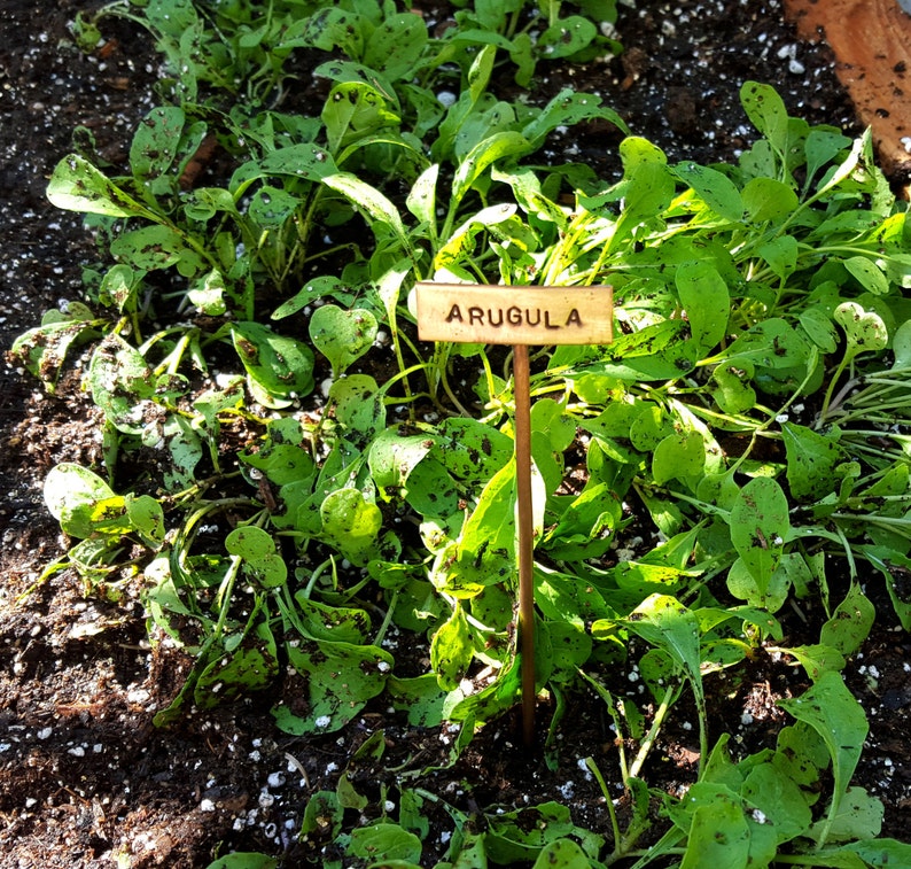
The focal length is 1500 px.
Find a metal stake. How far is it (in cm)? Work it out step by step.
Position in the image: (527, 537)
Opposite edges: (520, 344), (530, 744)
Size in the image = √((530 − 520)² + (744 − 344)²) = 400 px
Actual size ≈ 13.8 cm
Depth = focal length × actual size / size in the image = 1500 × 13.8 / 400 = 51.8 cm
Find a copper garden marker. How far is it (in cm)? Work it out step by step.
Position in the image: (520, 332)
Opposite edges: (513, 287), (530, 742)
Size in the image = √((530 − 513)² + (742 − 287)²) = 455 px
Actual size ≈ 14.7 cm
Depth = focal length × actual size / size in the image = 1500 × 14.7 / 455 = 48.5 cm
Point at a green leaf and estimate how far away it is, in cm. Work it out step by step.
Position in the image: (833, 732)
Opposite edges: (824, 843), (826, 673)
Size in the image = √((826 − 824)² + (843 − 673)²) = 170 px
Actual size ≈ 6.2 cm
Depth = focal length × actual size / size in the image = 1500 × 6.2 / 170 = 54.7 cm
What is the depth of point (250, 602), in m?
0.638
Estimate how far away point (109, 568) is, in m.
0.630
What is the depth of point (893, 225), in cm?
70.0
